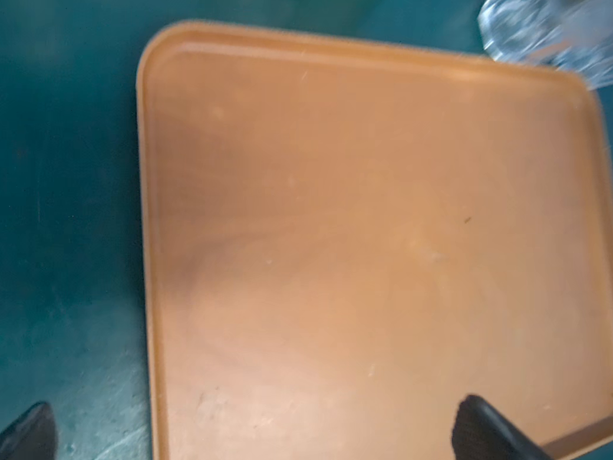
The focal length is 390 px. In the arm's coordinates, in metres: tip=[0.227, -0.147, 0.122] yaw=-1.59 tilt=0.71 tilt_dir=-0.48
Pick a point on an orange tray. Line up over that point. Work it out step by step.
Orange tray: pixel (385, 263)
Where the gripper would land: (168, 336)
Gap right in the image ≈ 0.135 m
Gap up in the image ≈ 0.032 m
Image right, in the arm's axes = (cos(yaw), sin(yaw)) = (cos(-1.59), sin(-1.59)) = (-0.019, -1.000)
Image up, in the arm's axes = (-sin(yaw), cos(yaw)) = (1.000, -0.019)
Move = gap right × image right + gap up × image up = 0.135 × (-0.019, -1.000) + 0.032 × (1.000, -0.019) = (0.029, -0.136) m
Target = tip + move = (0.227, -0.147) + (0.029, -0.136) = (0.256, -0.283) m
Length of the move = √(0.029² + (-0.136)²) = 0.139 m
Already lined up (within 0.02 m)? 0.139 ≥ 0.02, so no
